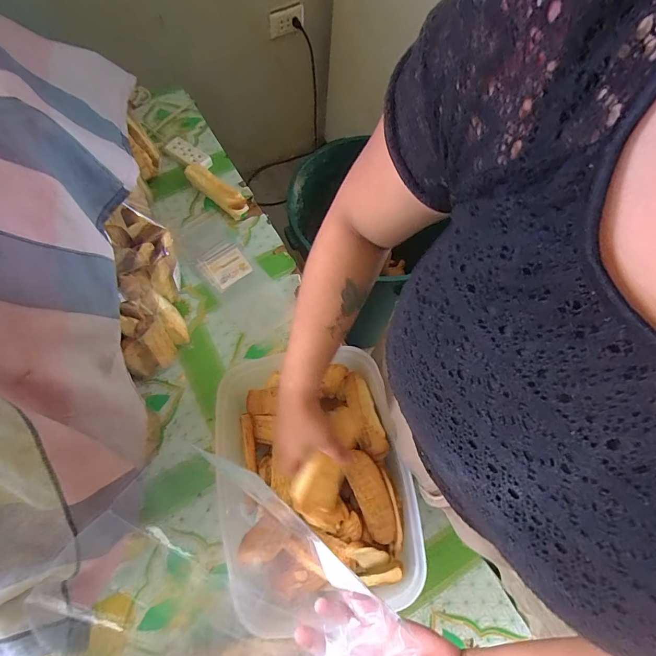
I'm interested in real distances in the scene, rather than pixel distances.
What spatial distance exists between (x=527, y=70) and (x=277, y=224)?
1463 millimetres

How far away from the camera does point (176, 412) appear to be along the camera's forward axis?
65.6cm

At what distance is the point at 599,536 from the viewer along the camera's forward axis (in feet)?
0.551

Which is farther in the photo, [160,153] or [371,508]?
[160,153]

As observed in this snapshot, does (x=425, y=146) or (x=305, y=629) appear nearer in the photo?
(x=425, y=146)

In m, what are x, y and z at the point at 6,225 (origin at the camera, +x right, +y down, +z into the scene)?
(-0.323, -0.103, 0.389)

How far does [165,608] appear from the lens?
1.759 feet

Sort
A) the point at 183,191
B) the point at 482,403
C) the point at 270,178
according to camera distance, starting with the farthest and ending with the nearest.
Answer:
the point at 270,178 > the point at 183,191 > the point at 482,403

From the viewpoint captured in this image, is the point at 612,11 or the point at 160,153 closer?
the point at 612,11

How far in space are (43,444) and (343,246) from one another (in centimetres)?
33.7

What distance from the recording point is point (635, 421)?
15.2cm

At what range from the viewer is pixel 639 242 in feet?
0.488

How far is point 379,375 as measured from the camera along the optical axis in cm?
54.2

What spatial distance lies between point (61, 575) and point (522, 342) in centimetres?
47.0

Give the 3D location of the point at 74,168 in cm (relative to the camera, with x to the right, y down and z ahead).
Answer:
(-30.7, -19.3, 46.9)

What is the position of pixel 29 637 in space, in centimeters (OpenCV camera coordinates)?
(-26.8, 27.8, 34.7)

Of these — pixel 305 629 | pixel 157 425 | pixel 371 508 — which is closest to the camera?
pixel 305 629

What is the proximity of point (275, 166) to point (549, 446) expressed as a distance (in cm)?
156.5

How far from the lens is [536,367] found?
0.174 meters

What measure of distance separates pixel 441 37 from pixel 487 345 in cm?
15.6

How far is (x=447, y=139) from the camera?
20.2 centimetres

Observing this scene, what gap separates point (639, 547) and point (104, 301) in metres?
0.508

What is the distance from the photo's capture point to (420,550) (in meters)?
0.459
